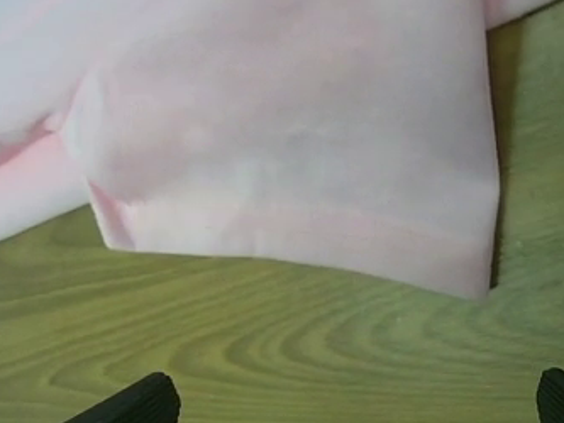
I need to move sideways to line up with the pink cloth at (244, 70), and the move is 3.3 cm to the left.
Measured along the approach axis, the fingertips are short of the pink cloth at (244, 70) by 9.3 cm.
